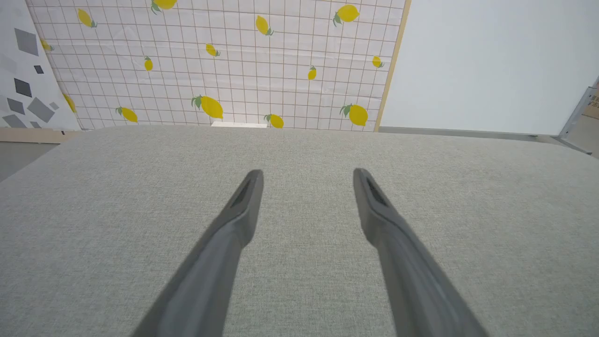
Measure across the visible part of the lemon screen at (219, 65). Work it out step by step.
Physical span ≈ 126.6 cm
Edge pixels: (51, 65), (390, 65)
Apparent span = 390 - 51 = 339 px
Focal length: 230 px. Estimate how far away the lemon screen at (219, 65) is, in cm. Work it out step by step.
Distance from the camera = focal length · physical span / apparent span = 230 · 126.6 / 339 = 85.9 cm
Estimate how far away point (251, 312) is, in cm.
16.4
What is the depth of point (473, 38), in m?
0.946
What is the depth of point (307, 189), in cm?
27.2
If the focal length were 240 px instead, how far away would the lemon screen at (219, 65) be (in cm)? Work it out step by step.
Distance from the camera = focal length · physical span / apparent span = 240 · 126.6 / 339 = 89.6 cm
